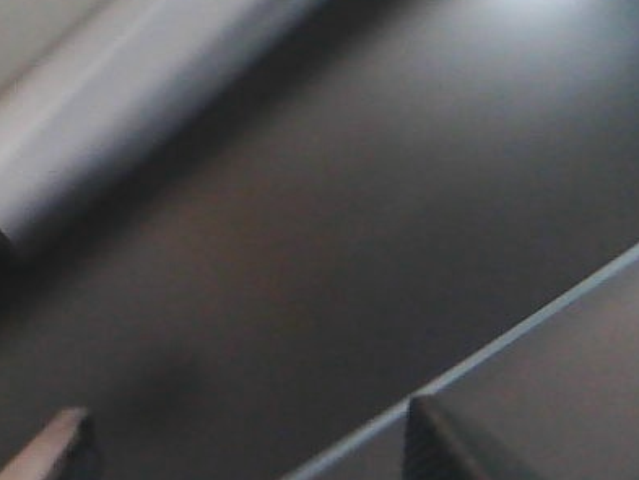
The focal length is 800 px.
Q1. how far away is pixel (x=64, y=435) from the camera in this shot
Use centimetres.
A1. 10.2 centimetres

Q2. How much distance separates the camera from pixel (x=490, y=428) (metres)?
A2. 0.555 metres

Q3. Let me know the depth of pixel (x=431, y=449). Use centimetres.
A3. 10.5 centimetres

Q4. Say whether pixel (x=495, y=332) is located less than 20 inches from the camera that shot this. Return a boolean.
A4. true

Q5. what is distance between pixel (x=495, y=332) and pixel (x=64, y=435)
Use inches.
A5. 9.1 inches

